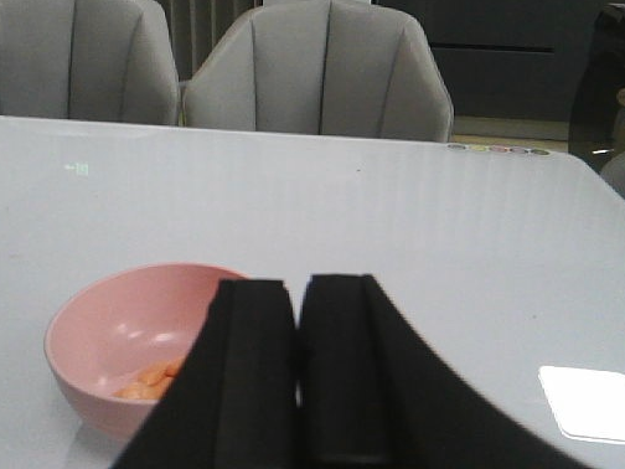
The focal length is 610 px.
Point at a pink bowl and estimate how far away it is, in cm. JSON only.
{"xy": [139, 317], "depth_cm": 40.5}
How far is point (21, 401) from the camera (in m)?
0.380
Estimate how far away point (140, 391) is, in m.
0.360
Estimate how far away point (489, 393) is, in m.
0.399
